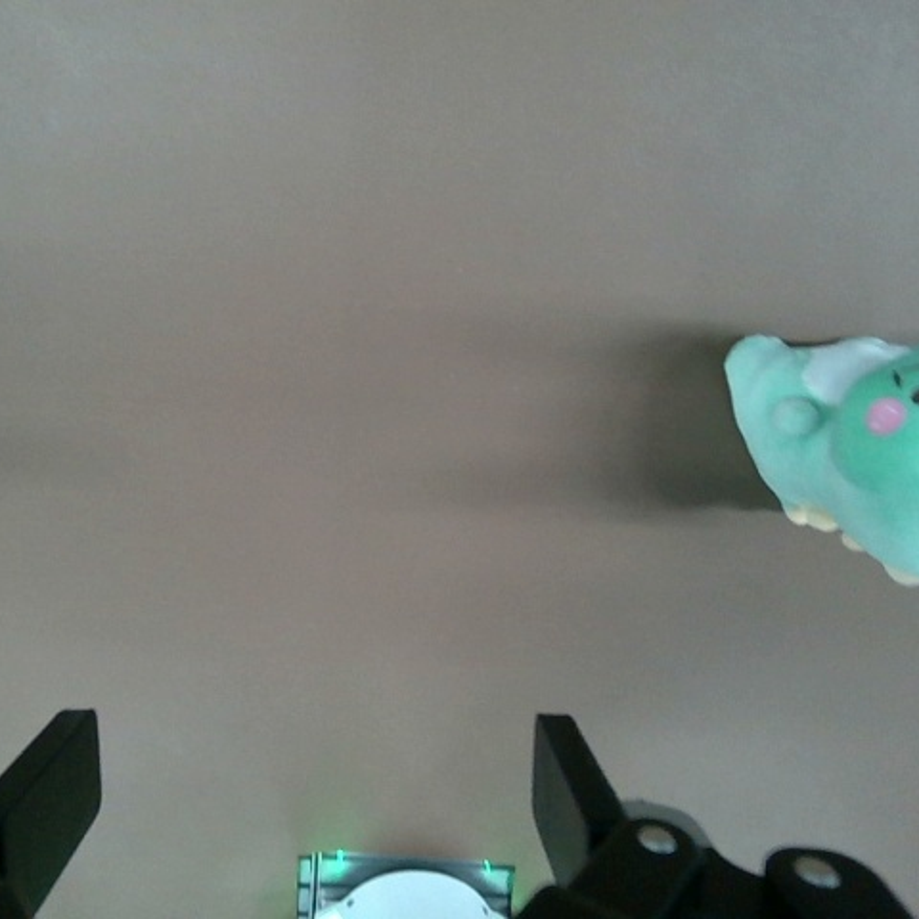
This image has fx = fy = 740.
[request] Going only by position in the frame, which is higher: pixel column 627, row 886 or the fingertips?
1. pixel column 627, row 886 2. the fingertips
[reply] 2.
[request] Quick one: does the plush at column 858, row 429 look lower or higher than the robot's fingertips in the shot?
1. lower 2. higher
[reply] 2.
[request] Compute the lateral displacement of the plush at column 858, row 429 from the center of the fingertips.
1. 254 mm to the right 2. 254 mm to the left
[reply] 1.
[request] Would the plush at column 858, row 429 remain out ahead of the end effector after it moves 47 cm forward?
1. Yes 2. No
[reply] 2.
